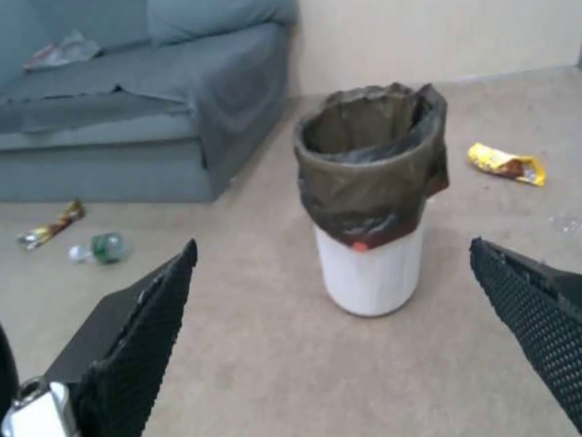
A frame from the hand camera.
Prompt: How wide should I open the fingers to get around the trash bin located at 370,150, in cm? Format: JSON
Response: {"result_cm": 20.8}

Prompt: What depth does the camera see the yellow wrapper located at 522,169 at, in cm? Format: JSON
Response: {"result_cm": 87.9}

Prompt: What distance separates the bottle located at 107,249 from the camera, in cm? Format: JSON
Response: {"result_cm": 91.4}

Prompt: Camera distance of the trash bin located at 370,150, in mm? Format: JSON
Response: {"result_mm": 506}

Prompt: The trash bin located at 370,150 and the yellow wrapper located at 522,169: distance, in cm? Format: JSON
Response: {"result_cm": 61.1}

